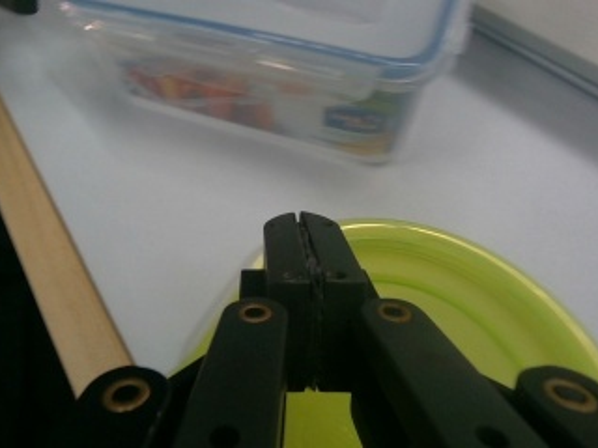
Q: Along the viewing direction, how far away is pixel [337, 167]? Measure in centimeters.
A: Looks like 21.9 centimeters.
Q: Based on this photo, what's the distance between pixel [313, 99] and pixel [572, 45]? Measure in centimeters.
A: Looks like 15.6 centimeters.
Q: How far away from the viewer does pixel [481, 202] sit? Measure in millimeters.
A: Roughly 205 millimeters from the viewpoint.
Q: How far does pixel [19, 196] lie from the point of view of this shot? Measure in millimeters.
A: About 214 millimeters from the camera.
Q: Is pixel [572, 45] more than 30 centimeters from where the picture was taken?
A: No.
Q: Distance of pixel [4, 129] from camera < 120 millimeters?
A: No.
